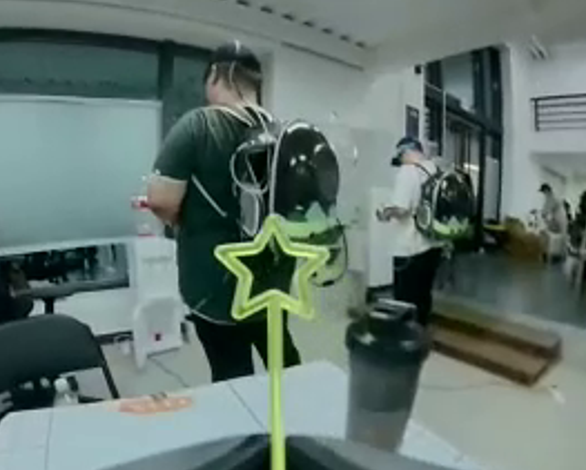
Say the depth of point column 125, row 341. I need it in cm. 240.9
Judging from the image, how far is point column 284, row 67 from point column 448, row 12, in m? 1.573
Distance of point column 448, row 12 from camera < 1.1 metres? nope
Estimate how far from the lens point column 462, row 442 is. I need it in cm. 146.0
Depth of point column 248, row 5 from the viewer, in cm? 266.1
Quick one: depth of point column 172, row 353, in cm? 233.1
